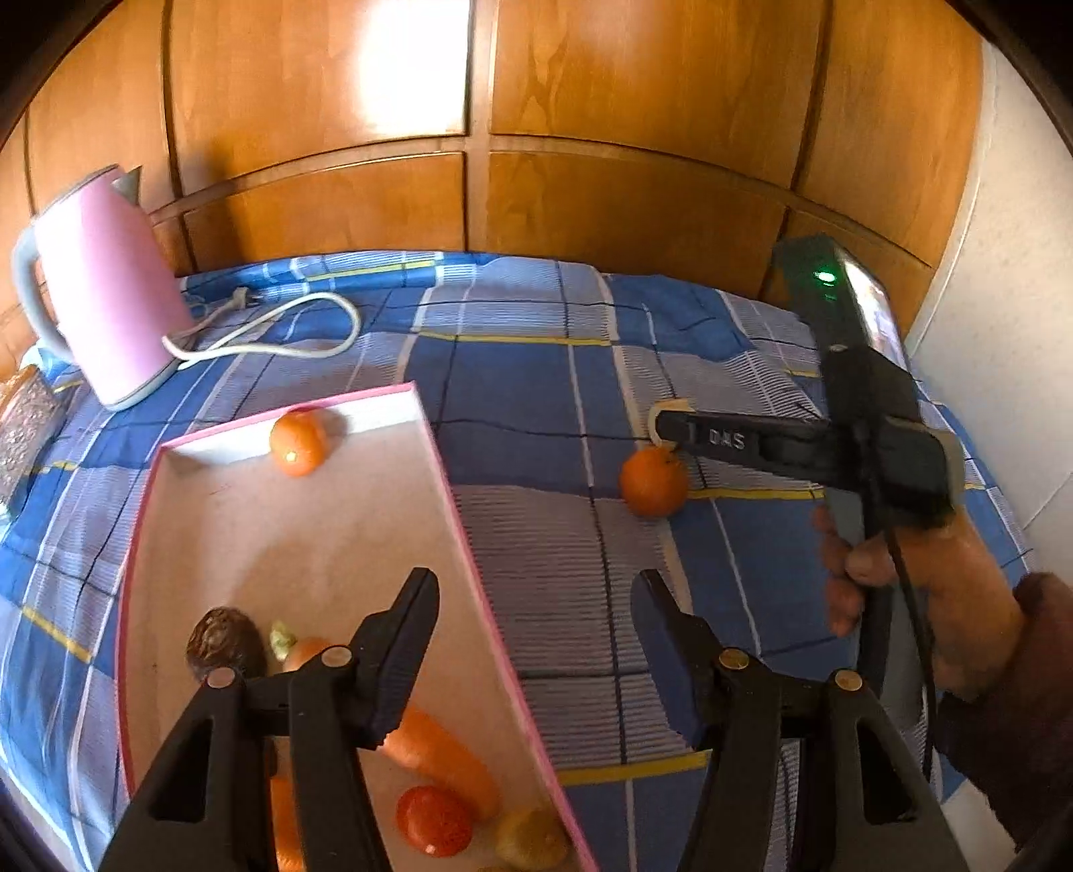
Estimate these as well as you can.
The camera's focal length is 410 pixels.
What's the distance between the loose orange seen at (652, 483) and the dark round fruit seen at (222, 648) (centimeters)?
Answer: Roughly 23.2 cm in a straight line.
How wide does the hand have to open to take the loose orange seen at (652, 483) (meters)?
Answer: I'd say 0.040 m.
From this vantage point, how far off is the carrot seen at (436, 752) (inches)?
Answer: About 4.9 in from the camera.
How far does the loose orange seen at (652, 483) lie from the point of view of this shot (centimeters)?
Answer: Roughly 21.9 cm from the viewpoint.
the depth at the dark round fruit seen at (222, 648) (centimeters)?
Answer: Somewhere near 13.0 cm.
